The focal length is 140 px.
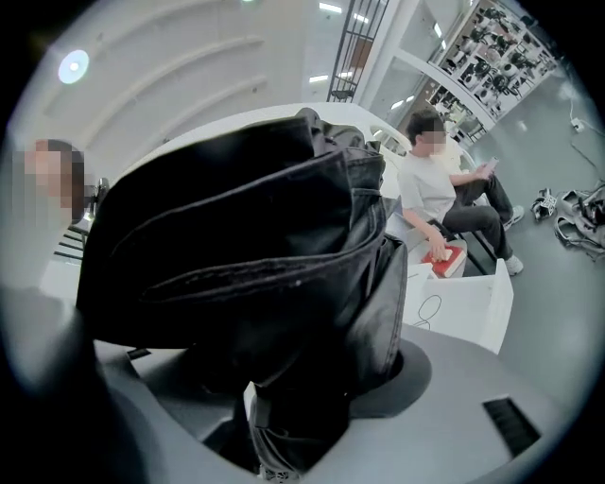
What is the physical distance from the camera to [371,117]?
1456mm

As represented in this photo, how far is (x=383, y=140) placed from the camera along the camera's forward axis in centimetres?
131.5

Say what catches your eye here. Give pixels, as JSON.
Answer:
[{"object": "black umbrella", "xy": [236, 227]}]

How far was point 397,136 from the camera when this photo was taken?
1.377m

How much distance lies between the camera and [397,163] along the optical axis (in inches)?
49.84

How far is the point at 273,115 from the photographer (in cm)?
129.3

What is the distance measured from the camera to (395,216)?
3.660ft

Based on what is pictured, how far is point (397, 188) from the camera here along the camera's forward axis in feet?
3.925

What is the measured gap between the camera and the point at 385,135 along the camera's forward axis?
53.76 inches
